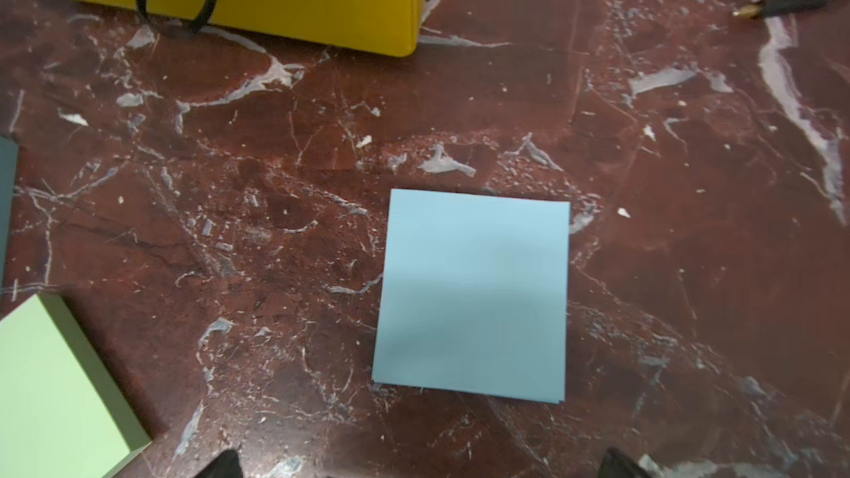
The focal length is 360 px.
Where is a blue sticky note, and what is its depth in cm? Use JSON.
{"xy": [471, 326], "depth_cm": 15.0}
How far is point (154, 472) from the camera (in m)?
0.151
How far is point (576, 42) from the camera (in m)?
0.180
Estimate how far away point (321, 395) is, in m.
0.155
